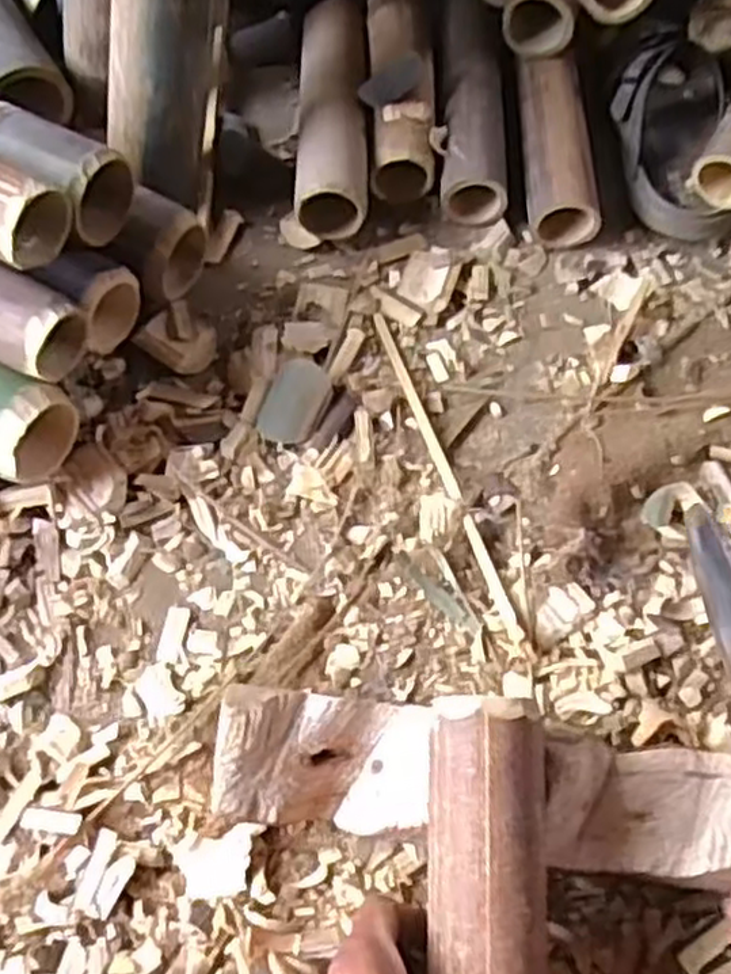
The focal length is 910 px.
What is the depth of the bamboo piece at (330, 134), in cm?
76.3
